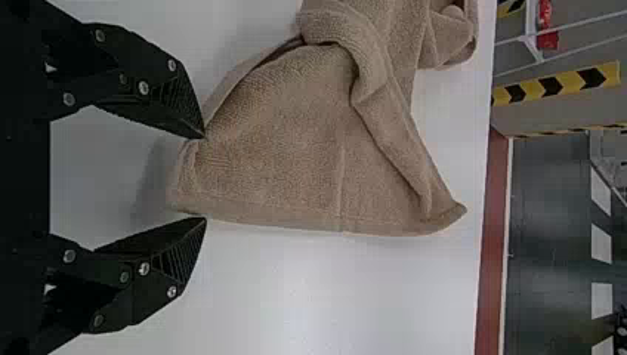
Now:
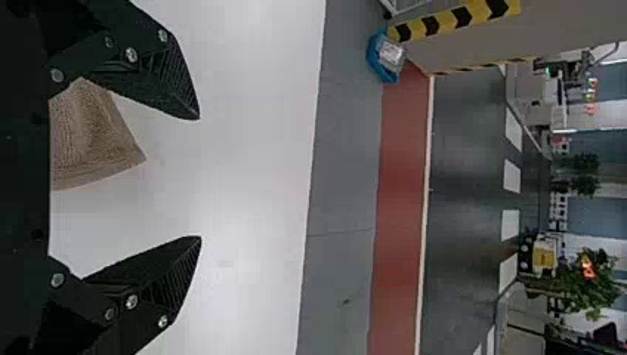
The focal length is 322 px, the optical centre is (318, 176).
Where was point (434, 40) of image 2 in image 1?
[518, 105]
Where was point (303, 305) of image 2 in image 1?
out of view
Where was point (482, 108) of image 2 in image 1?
[564, 169]
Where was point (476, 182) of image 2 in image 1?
[560, 249]
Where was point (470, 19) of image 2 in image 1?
[561, 89]
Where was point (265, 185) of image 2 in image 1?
[453, 290]
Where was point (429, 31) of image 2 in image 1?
[514, 99]
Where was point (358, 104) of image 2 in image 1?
hidden
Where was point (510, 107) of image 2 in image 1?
[596, 168]
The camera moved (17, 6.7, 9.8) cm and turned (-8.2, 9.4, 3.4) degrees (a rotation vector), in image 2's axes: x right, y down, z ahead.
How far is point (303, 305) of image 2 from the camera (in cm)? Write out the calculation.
Match in image 1: out of view, so can't triangulate
Depth: about 161.3 cm
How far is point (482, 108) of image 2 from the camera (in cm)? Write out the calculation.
Match in image 1: (564, 169)
Lens distortion: small
Corrected for the turn = (564, 169) rotated by (8.2, -9.4, -3.4) degrees = (490, 113)
Shift in x = 490 - 482 = 8 px, too small to triangulate
Depth: about 442.3 cm
